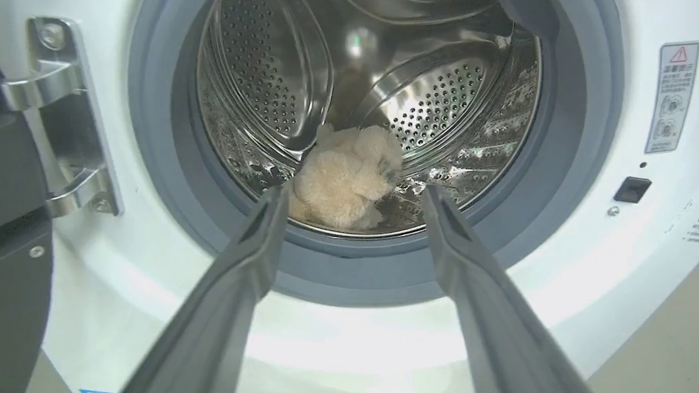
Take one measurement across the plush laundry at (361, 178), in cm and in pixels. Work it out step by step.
Actual span ~ 12.8 cm
Opposite edges: (302, 163), (394, 187)
Span in pixels = sqrt((394 - 302)**2 + (187 - 163)**2) = 95 px
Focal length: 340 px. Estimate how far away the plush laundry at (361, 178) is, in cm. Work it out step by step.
Depth = focal length * actual span / span in pixels = 340 * 12.8 / 95 = 45.8 cm
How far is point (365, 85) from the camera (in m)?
0.59
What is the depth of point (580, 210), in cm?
27.3
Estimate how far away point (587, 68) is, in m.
0.21
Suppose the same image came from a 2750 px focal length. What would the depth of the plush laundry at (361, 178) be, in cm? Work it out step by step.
Depth = focal length * actual span / span in pixels = 2750 * 12.8 / 95 = 370.5 cm
